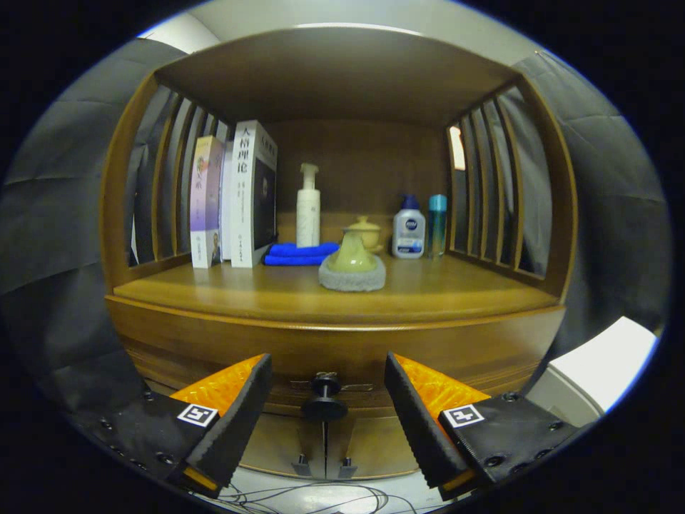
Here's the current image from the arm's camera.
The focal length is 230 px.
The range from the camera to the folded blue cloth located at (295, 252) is 14 inches.
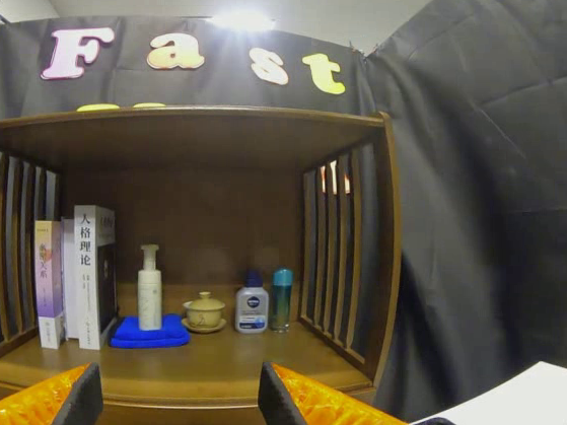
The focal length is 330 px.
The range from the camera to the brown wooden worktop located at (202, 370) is 16 inches.
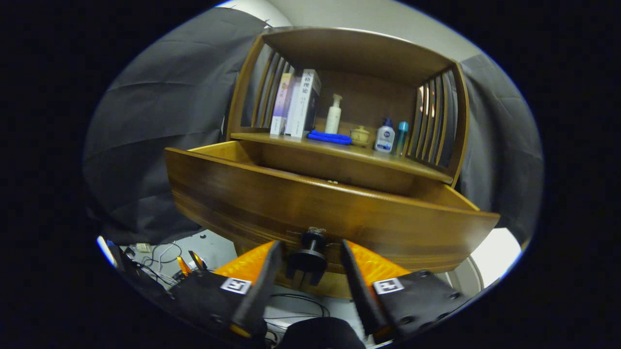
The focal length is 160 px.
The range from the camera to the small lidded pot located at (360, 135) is 20 inches.
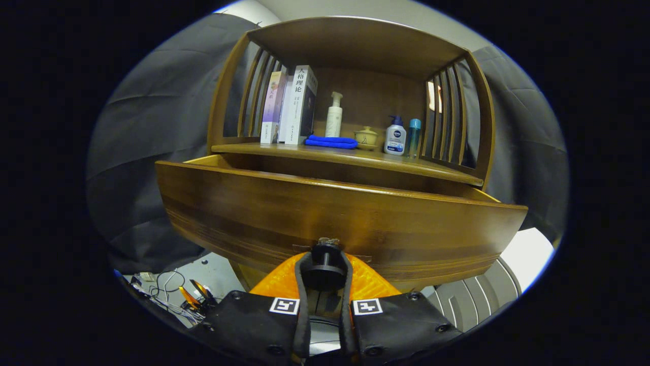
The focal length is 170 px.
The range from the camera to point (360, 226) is 6 inches.
